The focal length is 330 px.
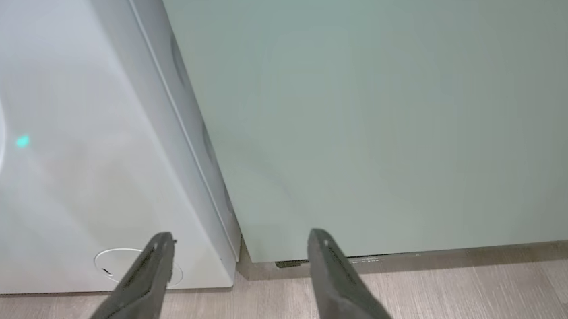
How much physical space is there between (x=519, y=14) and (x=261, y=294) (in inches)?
15.79

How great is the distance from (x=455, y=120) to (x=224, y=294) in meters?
0.36

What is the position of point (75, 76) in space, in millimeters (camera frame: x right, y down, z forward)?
(-135, -55, 200)

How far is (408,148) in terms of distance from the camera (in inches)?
10.58

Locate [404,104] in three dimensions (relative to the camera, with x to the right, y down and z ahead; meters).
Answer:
(0.081, -0.037, 0.239)

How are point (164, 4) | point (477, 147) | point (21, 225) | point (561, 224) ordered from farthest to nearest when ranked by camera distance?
point (561, 224)
point (21, 225)
point (477, 147)
point (164, 4)

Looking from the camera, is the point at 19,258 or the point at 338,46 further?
the point at 19,258

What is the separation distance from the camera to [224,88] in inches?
8.65

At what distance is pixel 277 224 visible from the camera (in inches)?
13.12

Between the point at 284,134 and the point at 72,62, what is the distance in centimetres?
15.1

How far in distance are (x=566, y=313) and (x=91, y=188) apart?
1.803ft

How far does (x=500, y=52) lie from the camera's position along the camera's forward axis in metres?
0.22

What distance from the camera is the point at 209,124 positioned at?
23.9 centimetres

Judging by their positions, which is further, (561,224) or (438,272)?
(438,272)

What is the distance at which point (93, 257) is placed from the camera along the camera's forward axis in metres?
0.37

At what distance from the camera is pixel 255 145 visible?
257 millimetres

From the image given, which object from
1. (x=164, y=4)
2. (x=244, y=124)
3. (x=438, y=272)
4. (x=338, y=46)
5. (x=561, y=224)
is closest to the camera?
(x=164, y=4)

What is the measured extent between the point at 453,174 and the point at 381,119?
0.314 ft

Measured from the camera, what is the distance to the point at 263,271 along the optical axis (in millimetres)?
475

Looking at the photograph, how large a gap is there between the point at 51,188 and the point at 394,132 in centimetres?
30.0

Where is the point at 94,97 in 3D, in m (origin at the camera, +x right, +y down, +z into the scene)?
(-0.129, -0.043, 0.212)

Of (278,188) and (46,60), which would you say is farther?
(278,188)

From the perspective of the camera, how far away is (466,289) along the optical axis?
1.438 feet
